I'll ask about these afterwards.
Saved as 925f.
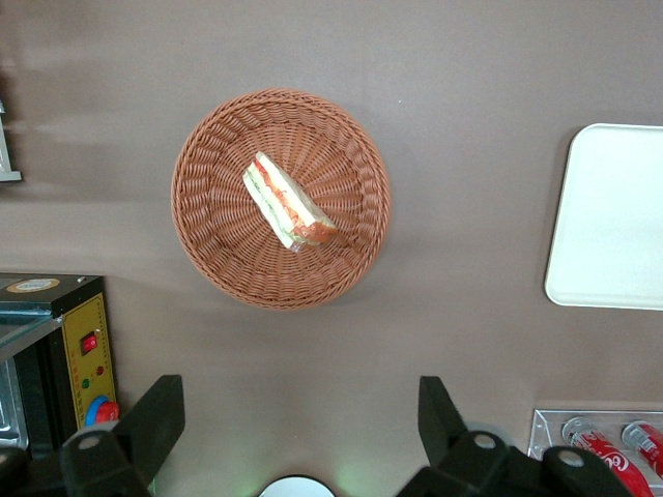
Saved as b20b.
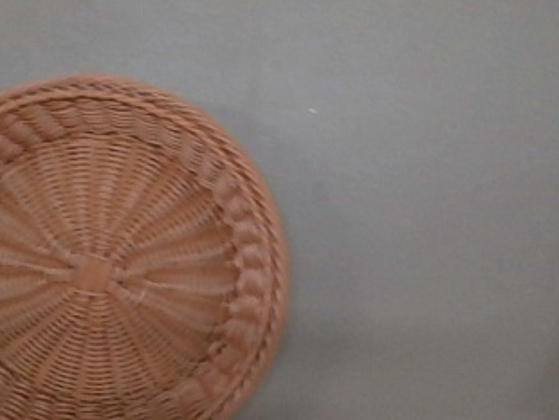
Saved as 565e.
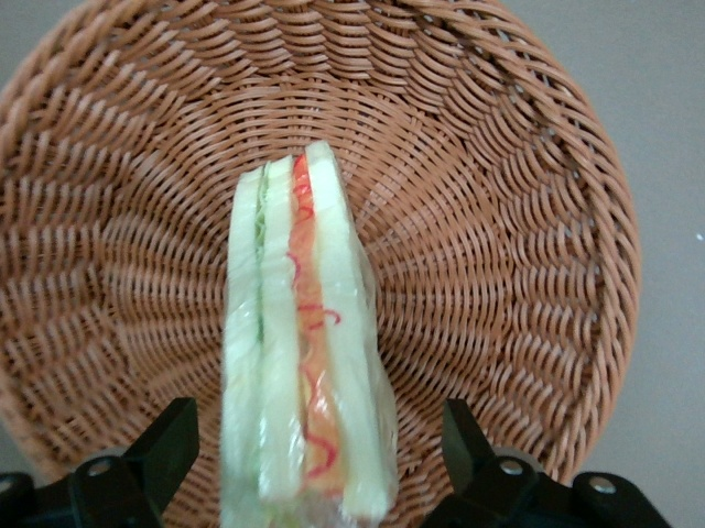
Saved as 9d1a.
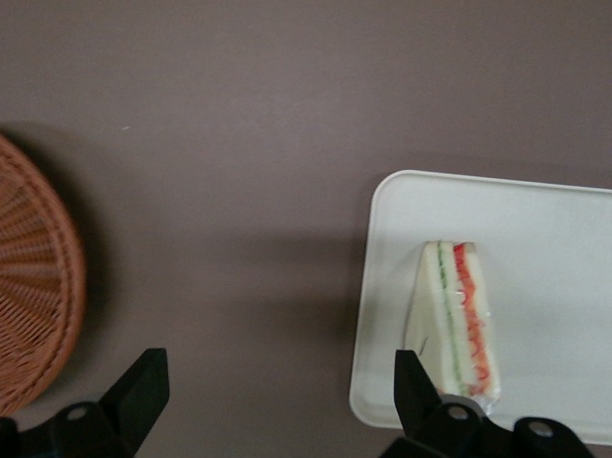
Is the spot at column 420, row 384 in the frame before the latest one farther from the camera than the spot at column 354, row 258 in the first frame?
no
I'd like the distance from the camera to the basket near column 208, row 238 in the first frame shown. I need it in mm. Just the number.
577
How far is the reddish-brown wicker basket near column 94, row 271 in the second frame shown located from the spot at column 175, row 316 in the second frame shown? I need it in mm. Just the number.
73
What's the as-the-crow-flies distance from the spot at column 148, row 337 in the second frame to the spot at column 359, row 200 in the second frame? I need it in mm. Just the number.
200
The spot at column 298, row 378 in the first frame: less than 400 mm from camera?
no
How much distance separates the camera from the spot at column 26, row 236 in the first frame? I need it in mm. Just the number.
605
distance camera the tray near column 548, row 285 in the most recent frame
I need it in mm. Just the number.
382
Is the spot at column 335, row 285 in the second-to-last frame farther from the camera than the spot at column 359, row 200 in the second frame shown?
no
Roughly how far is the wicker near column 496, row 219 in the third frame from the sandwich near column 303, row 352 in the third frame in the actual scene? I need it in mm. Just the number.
130
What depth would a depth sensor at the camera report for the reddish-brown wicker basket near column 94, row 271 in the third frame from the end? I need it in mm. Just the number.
540
